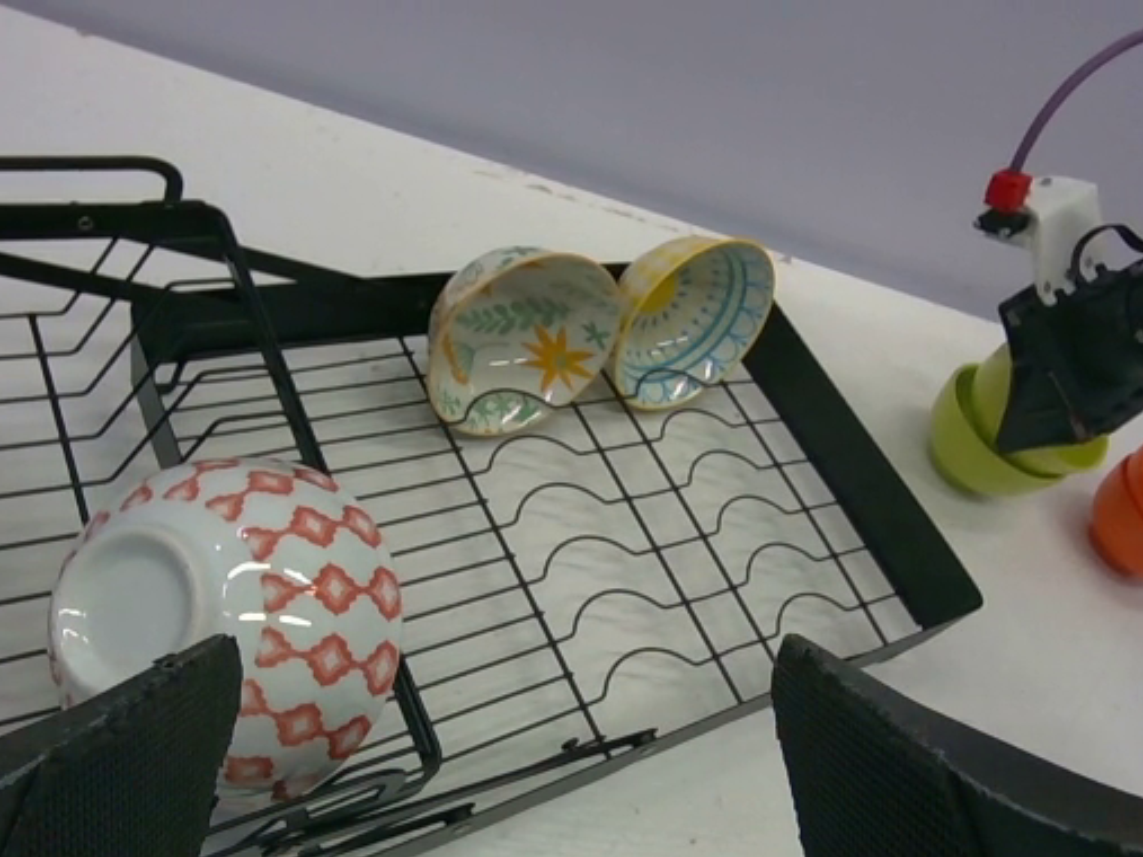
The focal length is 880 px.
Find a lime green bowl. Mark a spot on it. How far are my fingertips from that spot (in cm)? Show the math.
Where the fingertips would meet: at (495, 694), depth ≈ 14.8 cm
Lime green bowl: at (963, 456), depth ≈ 64.3 cm
Forward = object depth − fingertip depth = 64.3 − 14.8 = 49.5 cm
Right of the fingertips ≈ 31.7 cm
Down from the fingertips ≈ -9.2 cm
Total distance = √(forward² + right² + down²) = √(49.5² + 31.7² + (-9.2)²) = 59.5 cm
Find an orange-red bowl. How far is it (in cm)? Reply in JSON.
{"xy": [1128, 542], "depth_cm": 66.6}
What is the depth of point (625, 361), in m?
0.575
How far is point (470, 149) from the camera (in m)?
0.677
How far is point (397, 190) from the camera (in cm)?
61.8
